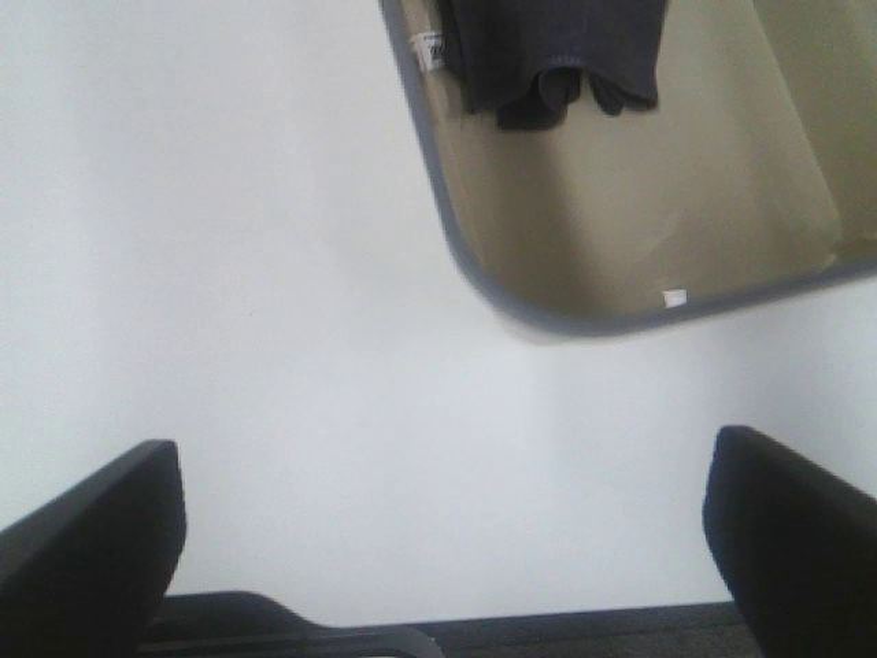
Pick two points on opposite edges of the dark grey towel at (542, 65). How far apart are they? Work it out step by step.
Physical size ≈ 13.0 cm
Opposite edges: (444, 65), (655, 65)
Size in the image = 655 − 444 = 211 px
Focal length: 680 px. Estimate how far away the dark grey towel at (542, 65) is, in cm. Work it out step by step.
Depth = focal length × physical size / size in the image = 680 × 13.0 / 211 = 41.9 cm
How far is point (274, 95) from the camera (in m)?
0.451
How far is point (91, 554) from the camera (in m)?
0.091
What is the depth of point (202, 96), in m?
0.453
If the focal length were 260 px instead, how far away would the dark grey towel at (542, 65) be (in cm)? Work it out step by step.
Depth = focal length × physical size / size in the image = 260 × 13.0 / 211 = 16.0 cm
